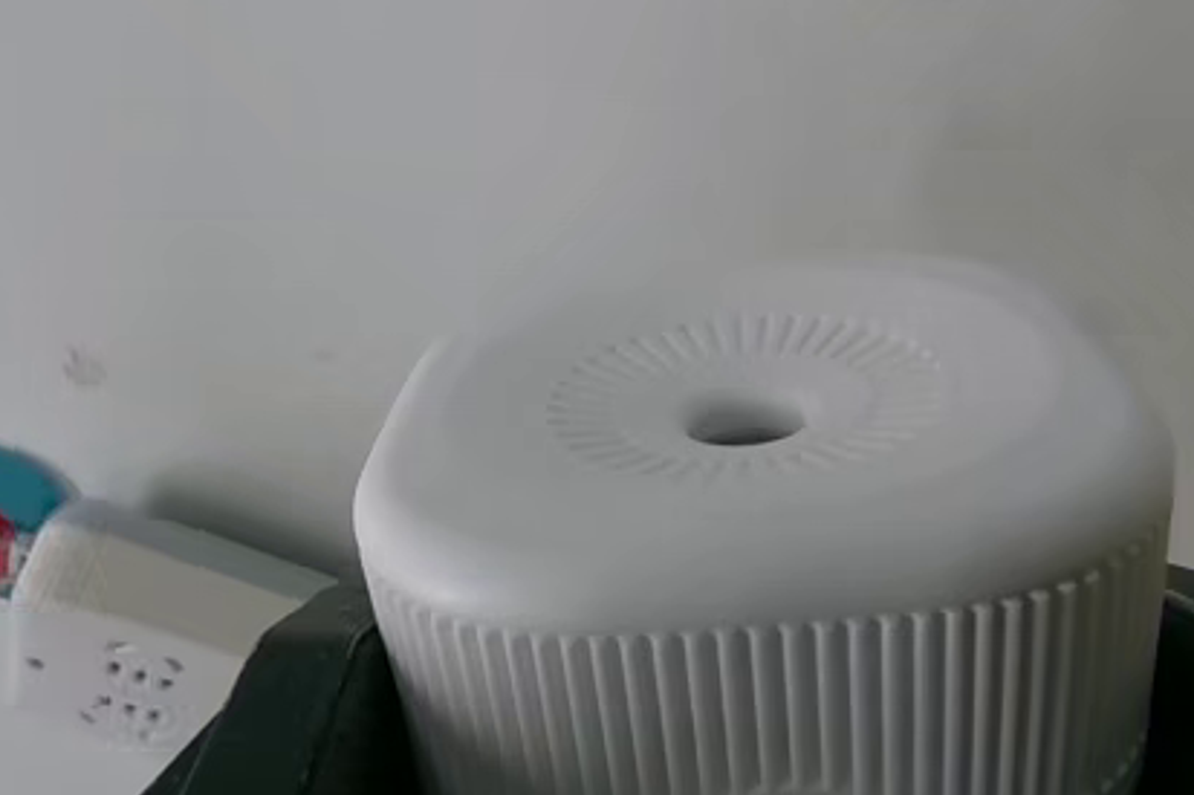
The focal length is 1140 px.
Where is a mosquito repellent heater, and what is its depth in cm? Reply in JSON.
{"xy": [767, 559], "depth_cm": 6.5}
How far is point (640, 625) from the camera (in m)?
0.065
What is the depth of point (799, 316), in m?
0.094
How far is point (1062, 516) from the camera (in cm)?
6.6
